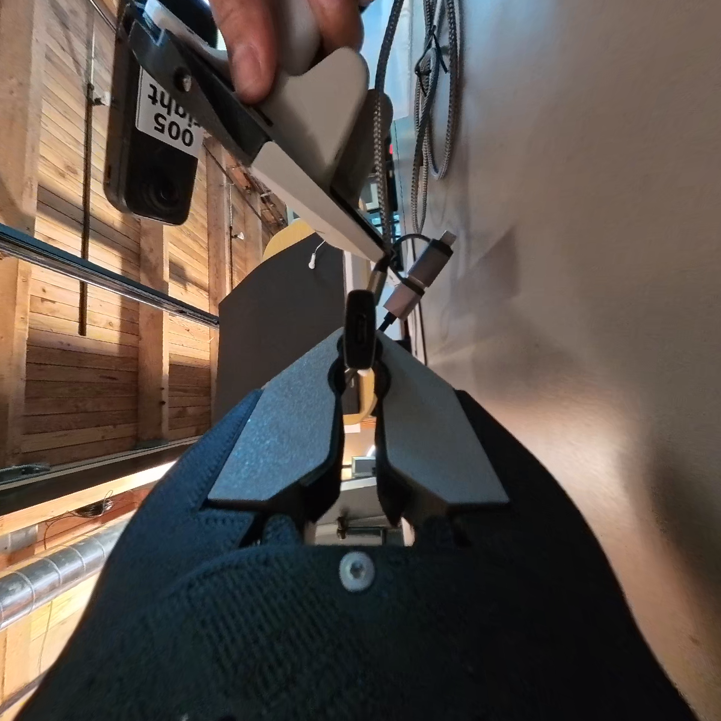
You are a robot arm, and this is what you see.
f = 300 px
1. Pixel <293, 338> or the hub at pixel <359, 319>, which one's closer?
It's the hub at pixel <359, 319>.
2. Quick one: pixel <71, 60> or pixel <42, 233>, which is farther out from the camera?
Farther: pixel <71, 60>
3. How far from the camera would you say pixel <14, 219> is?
The camera is 2.02 m from pixel <14, 219>.
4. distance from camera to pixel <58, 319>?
I'd estimate 2.45 m.
